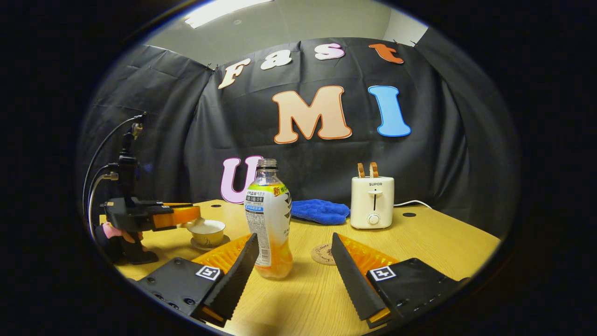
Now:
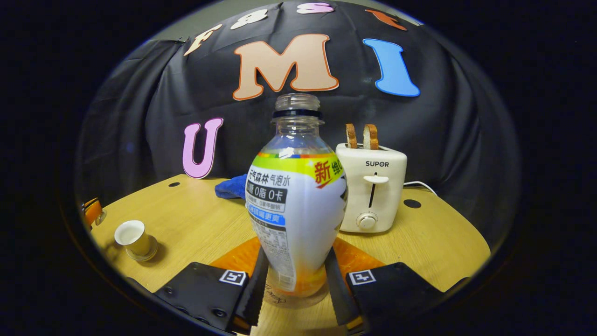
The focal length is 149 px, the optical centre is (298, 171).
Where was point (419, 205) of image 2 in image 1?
[414, 215]
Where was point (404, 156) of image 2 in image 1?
[392, 178]
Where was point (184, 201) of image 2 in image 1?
[232, 217]
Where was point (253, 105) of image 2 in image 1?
[289, 148]
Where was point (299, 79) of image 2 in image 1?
[323, 129]
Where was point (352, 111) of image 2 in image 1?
[362, 152]
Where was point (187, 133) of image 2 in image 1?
[227, 165]
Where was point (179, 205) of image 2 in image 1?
[229, 219]
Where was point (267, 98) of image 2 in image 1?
[300, 143]
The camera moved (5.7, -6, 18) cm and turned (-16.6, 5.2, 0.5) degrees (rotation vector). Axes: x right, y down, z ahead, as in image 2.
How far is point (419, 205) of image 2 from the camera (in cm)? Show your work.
In image 1: (414, 215)
Lens distortion: too large to triangulate
Depth by eye ≈ 32.0 cm
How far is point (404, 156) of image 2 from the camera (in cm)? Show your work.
In image 1: (392, 178)
Lens distortion: too large to triangulate
Depth by eye ≈ 20.0 cm
